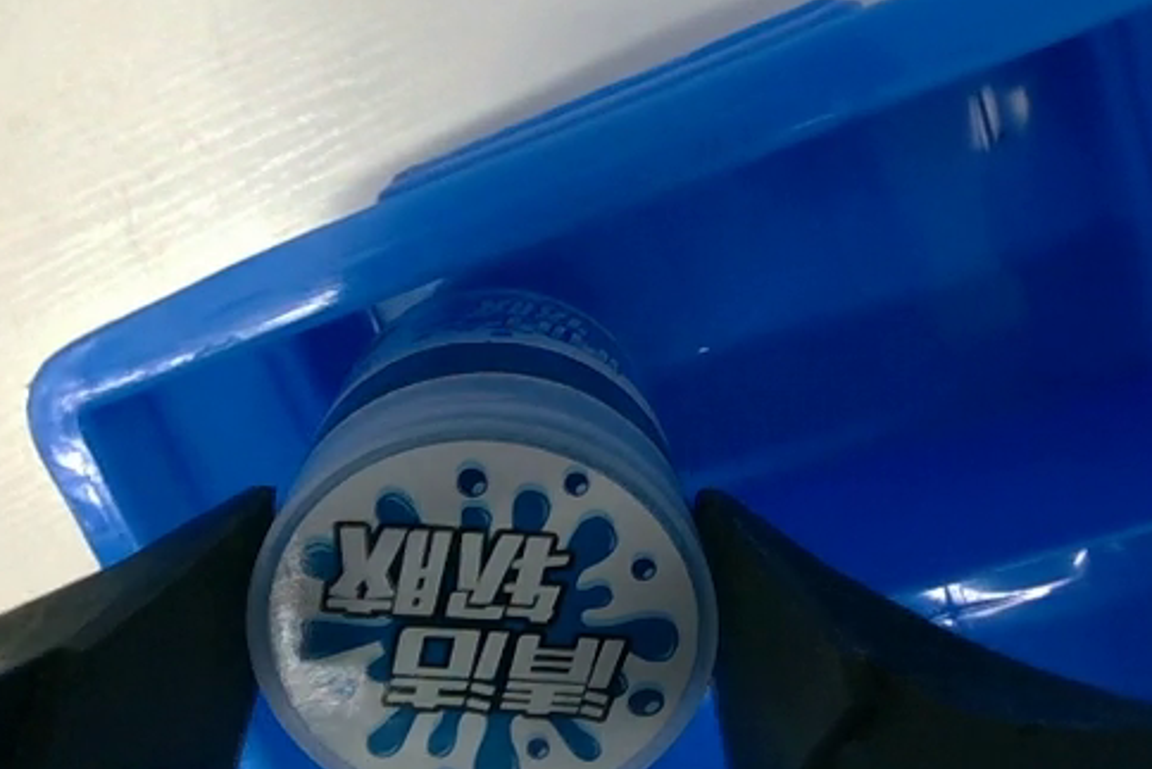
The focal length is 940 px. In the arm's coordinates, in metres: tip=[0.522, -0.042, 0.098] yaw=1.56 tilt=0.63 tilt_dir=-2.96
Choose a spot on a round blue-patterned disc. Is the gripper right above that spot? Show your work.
Round blue-patterned disc: at (481, 615)
Where the gripper would land: (484, 512)
Gap right in the image ≈ 0.005 m
Gap up in the image ≈ -0.004 m
Image right, in the arm's axes = (cos(yaw), sin(yaw)) = (cos(1.56), sin(1.56)) = (0.011, 1.000)
Image up, in the arm's axes = (-sin(yaw), cos(yaw)) = (-1.000, 0.011)
Move = gap right × image right + gap up × image up = 0.005 × (0.011, 1.000) + (-0.004) × (-1.000, 0.011) = (0.004, 0.005) m
Goal = tip + move = (0.522, -0.042) + (0.004, 0.005) = (0.526, -0.037) m
Length of the move = √(0.004² + 0.005²) = 0.006 m
Lined up (within 0.02 m)? 0.006 < 0.02, so yes
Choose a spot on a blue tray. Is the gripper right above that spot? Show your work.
Blue tray: at (977, 186)
Where the gripper would land: (484, 512)
Gap right in the image ≈ 0.091 m
Gap up in the image ≈ 0.049 m
Image right, in the arm's axes = (cos(yaw), sin(yaw)) = (cos(1.56), sin(1.56)) = (0.011, 1.000)
Image up, in the arm's axes = (-sin(yaw), cos(yaw)) = (-1.000, 0.011)
Move = gap right × image right + gap up × image up = 0.091 × (0.011, 1.000) + 0.049 × (-1.000, 0.011) = (-0.048, 0.092) m
Goal = tip + move = (0.522, -0.042) + (-0.048, 0.092) = (0.474, 0.050) m
Length of the move = √((-0.048)² + 0.092²) = 0.104 m
Lined up (within 0.02 m)? 0.104 ≥ 0.02, so no
